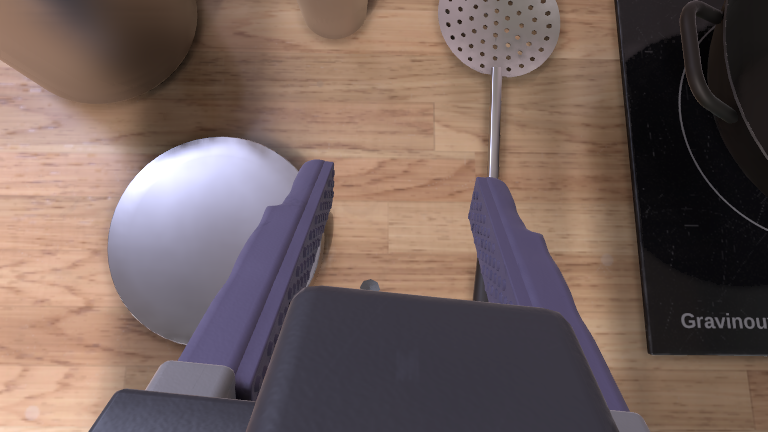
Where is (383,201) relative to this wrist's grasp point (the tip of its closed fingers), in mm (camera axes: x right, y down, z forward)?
(-7, -2, 191)

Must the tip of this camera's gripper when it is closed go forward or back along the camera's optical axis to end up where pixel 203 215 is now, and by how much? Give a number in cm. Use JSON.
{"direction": "forward", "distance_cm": 16.8}

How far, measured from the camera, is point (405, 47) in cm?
38.5

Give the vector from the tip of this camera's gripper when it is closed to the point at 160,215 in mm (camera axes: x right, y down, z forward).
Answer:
(-172, 9, 167)

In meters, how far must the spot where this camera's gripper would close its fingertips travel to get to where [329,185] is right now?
0.03

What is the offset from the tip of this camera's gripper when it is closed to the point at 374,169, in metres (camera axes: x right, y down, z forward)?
(-0.015, -0.027, 0.196)

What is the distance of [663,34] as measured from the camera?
15.18 inches

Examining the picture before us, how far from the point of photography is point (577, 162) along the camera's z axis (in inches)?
14.52

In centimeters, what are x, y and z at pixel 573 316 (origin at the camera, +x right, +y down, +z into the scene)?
(4.2, 2.2, 10.0)

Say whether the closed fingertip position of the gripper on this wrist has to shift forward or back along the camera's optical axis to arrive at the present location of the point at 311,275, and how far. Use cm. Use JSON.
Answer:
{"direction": "forward", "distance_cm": 16.1}

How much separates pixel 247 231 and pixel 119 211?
0.314 feet

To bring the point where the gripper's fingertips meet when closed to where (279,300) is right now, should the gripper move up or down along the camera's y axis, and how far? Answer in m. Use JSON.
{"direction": "down", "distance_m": 0.028}

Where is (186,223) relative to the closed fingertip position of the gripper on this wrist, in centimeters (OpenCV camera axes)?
(-15.2, 1.5, 16.6)

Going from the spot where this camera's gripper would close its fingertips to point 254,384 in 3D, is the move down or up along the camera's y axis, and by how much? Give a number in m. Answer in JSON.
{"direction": "down", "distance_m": 0.039}

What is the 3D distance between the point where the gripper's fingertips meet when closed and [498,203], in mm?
38

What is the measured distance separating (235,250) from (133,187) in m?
0.09

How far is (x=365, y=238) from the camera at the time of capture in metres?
0.35

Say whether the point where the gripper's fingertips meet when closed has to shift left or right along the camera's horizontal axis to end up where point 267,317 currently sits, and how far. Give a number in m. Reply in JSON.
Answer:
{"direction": "left", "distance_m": 0.030}

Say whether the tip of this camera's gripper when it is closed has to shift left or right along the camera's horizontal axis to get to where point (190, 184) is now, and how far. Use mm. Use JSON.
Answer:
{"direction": "left", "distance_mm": 152}

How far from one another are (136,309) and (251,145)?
14.3 cm
